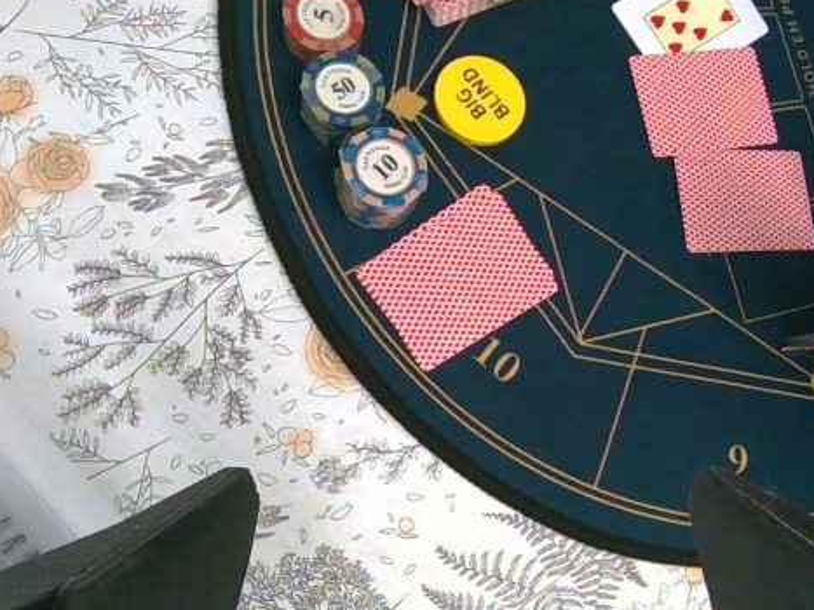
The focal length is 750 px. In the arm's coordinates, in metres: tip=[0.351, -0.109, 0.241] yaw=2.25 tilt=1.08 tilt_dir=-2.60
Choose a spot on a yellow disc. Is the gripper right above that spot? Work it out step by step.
Yellow disc: pixel (476, 86)
Spot straight below the gripper: (364, 505)
Gap right in the image ≈ 0.051 m
Gap up in the image ≈ 0.224 m
Image right, in the arm's axes = (cos(yaw), sin(yaw)) = (cos(2.25), sin(2.25)) = (-0.628, 0.778)
Image up, in the arm's axes = (-sin(yaw), cos(yaw)) = (-0.778, -0.628)
Move = gap right * image right + gap up * image up = 0.051 * (-0.628, 0.778) + 0.224 * (-0.778, -0.628) = (-0.206, -0.101) m
Target = tip + move = (0.351, -0.109) + (-0.206, -0.101) = (0.145, -0.210) m
Length of the move = sqrt((-0.206)^2 + (-0.101)^2) = 0.229 m
Lined up (within 0.02 m)? 0.229 >= 0.02, so no
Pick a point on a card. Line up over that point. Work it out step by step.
Card: pixel (461, 276)
Spot straight below the gripper: (364, 505)
Gap right in the image ≈ 0.045 m
Gap up in the image ≈ 0.118 m
Image right, in the arm's axes = (cos(yaw), sin(yaw)) = (cos(2.25), sin(2.25)) = (-0.628, 0.778)
Image up, in the arm's axes = (-sin(yaw), cos(yaw)) = (-0.778, -0.628)
Move = gap right * image right + gap up * image up = 0.045 * (-0.628, 0.778) + 0.118 * (-0.778, -0.628) = (-0.120, -0.039) m
Target = tip + move = (0.351, -0.109) + (-0.120, -0.039) = (0.231, -0.148) m
Length of the move = sqrt((-0.120)^2 + (-0.039)^2) = 0.126 m
Lined up to begin with (within 0.02 m)? 0.126 >= 0.02, so no
